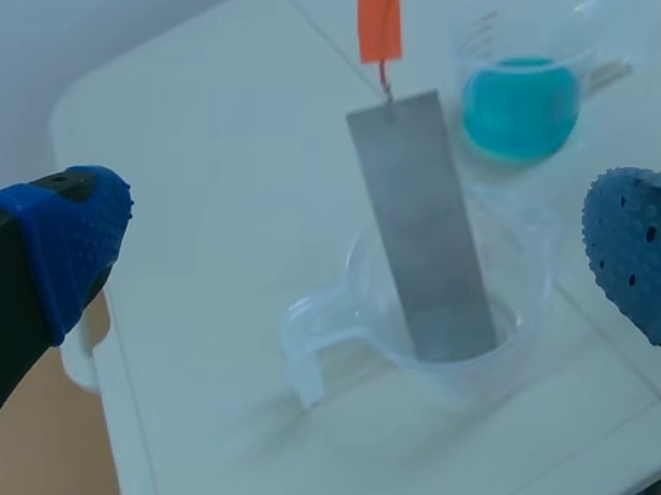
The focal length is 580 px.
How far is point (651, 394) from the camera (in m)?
0.29
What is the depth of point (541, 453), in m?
0.29
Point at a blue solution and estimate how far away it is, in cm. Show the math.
Position in the image: (521, 114)
Opposite edges: (463, 109), (578, 109)
Size in the image = 578 − 463 = 115 px
Physical size ≈ 7.3 cm
Depth = focal length × physical size ÷ size in the image = 580 × 7.3 ÷ 115 = 36.8 cm
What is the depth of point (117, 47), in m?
0.77
